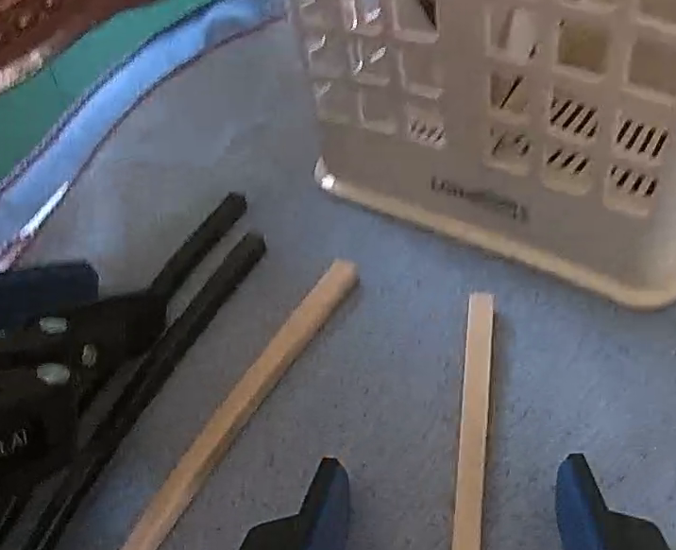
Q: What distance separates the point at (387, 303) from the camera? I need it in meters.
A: 0.176
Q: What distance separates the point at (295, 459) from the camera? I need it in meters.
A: 0.145
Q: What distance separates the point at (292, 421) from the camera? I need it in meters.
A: 0.153
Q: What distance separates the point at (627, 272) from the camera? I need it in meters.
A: 0.159
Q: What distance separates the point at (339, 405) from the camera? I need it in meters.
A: 0.154
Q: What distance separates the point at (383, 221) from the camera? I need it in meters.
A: 0.202
